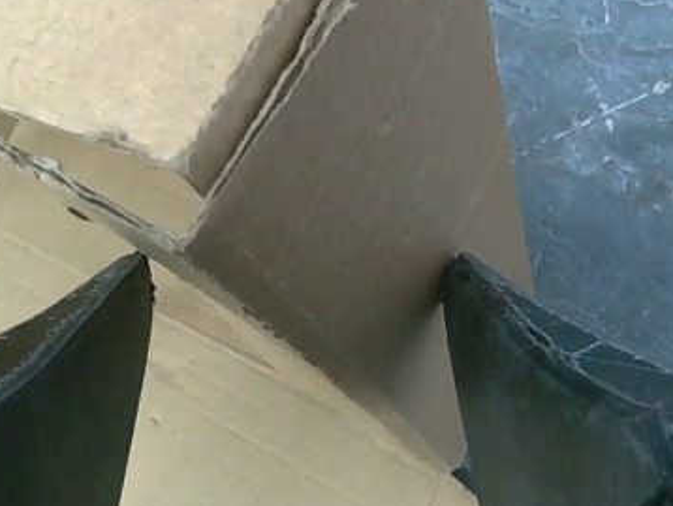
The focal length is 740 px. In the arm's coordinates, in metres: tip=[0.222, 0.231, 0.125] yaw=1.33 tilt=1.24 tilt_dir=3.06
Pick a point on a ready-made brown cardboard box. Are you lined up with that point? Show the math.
Ready-made brown cardboard box: pixel (181, 17)
Going straight down, the gripper lands at: (295, 271)
Offset right in the picture ≈ 0.018 m, after correcting for the viewing angle (in raw pixels, the point is left of the landing spot)
Offset up in the picture ≈ 0.015 m
Picture right, in the arm's axes = (cos(yaw), sin(yaw)) = (cos(1.33), sin(1.33)) = (0.238, 0.971)
Picture up, in the arm's axes = (-sin(yaw), cos(yaw)) = (-0.971, 0.238)
Move = offset right × picture right + offset up × picture up = 0.018 × (0.238, 0.971) + 0.015 × (-0.971, 0.238) = (-0.010, 0.021) m
Goal = tip + move = (0.222, 0.231) + (-0.010, 0.021) = (0.212, 0.252) m
Distance to move = √((-0.010)² + 0.021²) = 0.023 m
Lined up (within 0.02 m)? 0.023 ≥ 0.02, so no
